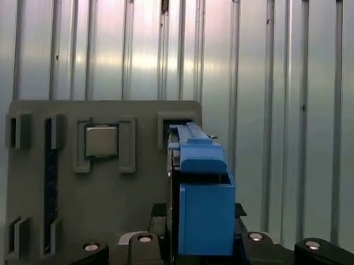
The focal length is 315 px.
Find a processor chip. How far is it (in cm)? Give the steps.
Location: (101, 140)
Edges: (101, 124), (101, 157)
Size in the image = 157 - 124 = 33 px
Actual size ≈ 3.4 cm
Distance = focal length * actual size / size in the image = 315 * 3.4 / 33 = 32.5 cm
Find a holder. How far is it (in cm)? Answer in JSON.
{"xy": [120, 211], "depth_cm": 33.3}
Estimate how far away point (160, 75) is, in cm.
34.8
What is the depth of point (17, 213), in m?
0.330
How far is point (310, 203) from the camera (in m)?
0.348
